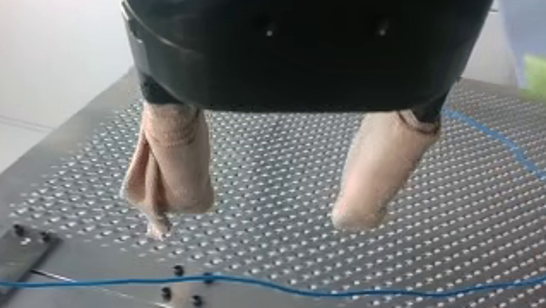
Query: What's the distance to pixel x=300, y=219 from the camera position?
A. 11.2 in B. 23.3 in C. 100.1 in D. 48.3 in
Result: B.
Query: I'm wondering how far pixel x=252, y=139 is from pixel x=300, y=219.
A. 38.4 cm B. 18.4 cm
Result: B.
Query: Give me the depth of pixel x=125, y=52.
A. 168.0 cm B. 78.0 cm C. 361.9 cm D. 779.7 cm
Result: A.
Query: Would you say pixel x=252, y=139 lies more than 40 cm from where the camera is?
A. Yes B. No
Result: A.
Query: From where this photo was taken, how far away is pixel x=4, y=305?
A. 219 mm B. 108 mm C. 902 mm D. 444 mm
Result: D.
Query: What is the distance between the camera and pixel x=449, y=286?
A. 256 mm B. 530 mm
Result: B.
